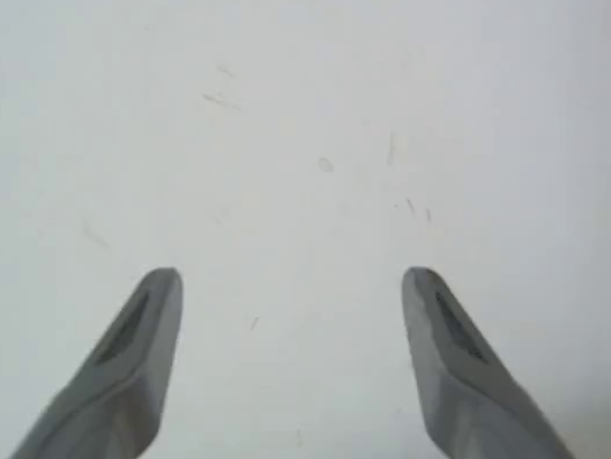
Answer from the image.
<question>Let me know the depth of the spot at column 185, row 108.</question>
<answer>That's 433 mm.</answer>
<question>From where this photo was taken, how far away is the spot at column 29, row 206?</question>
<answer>Somewhere near 420 mm.</answer>
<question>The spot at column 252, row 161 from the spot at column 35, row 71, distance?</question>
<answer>Somewhere around 171 mm.</answer>
